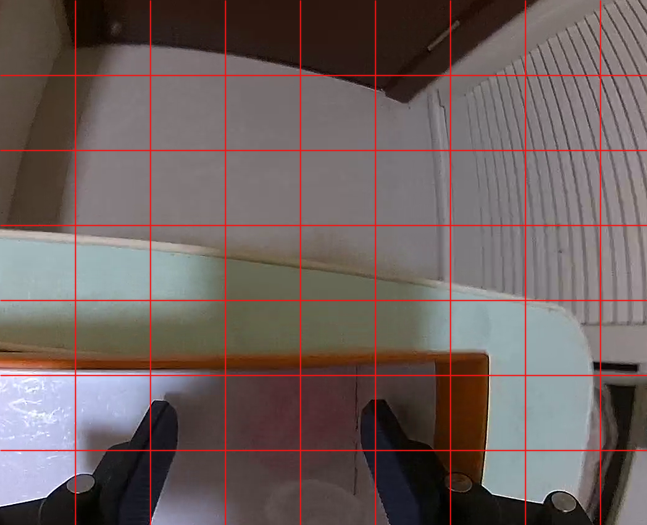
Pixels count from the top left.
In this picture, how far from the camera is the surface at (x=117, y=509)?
Approximately 5.5 cm
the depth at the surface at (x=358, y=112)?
Approximately 83.8 cm
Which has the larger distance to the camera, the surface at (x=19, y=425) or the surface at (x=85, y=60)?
The surface at (x=85, y=60)
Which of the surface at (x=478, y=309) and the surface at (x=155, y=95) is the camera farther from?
The surface at (x=155, y=95)
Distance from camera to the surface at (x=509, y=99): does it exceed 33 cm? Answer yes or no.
Yes
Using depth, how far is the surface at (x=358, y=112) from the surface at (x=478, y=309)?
Approximately 76.1 cm
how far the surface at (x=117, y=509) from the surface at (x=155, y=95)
Approximately 78.8 cm
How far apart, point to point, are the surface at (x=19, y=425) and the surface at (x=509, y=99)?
Approximately 78.1 cm
